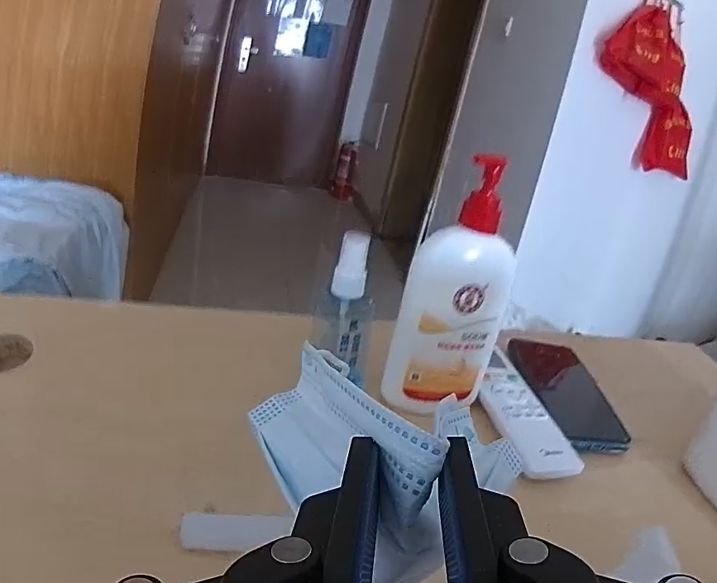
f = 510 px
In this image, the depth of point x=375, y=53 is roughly 372 centimeters.
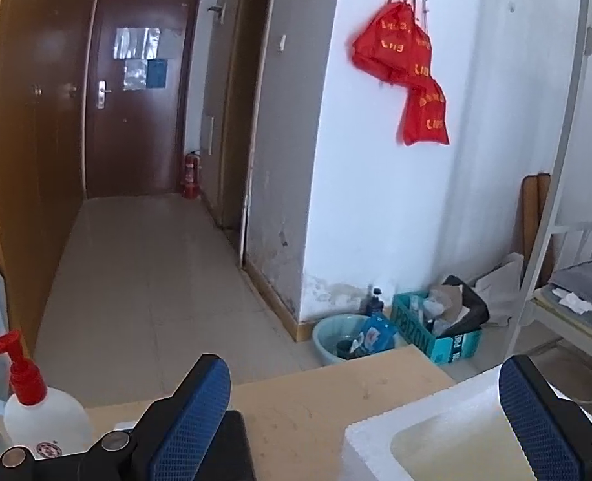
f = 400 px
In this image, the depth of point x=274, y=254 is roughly 201 centimeters.
